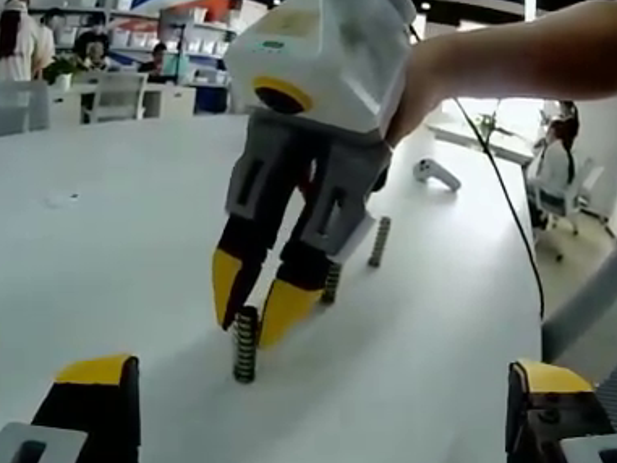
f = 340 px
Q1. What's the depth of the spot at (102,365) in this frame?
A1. around 85 millimeters

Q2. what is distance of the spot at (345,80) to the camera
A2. around 120 millimeters

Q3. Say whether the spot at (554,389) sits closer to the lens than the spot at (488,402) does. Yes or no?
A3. yes

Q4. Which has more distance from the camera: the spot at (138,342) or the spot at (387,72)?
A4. the spot at (138,342)

